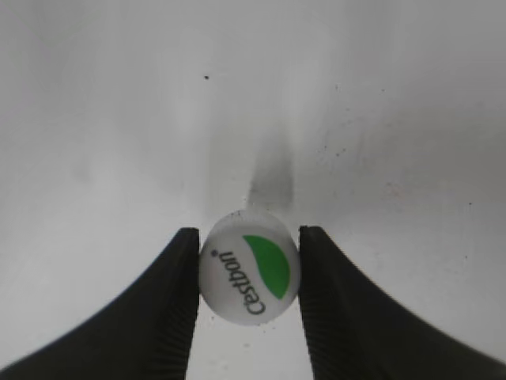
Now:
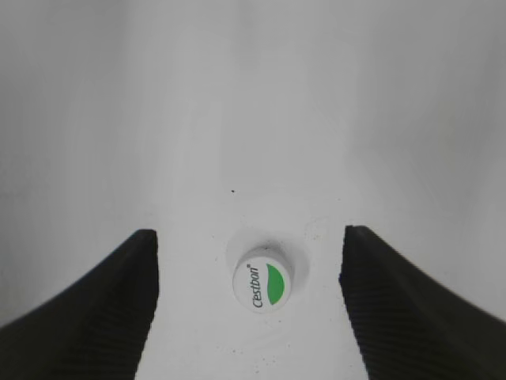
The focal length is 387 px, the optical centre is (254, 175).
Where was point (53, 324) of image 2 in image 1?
on the gripper
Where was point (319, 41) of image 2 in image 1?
out of view
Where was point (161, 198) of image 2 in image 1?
[96, 88]
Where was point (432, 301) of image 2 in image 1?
on the gripper
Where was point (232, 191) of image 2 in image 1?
[209, 75]
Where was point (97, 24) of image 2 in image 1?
out of view
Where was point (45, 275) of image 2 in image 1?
out of view
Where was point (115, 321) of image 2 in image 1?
on the gripper
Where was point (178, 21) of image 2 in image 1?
out of view
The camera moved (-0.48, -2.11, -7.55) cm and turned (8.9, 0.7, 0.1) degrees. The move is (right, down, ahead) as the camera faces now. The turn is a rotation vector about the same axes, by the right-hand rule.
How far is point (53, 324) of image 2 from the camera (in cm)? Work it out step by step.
In image 1: it moves with the camera, so can't triangulate
Depth ~ 7.2 cm
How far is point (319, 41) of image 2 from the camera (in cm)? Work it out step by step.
In image 1: out of view, so can't triangulate
Depth ~ 19.1 cm
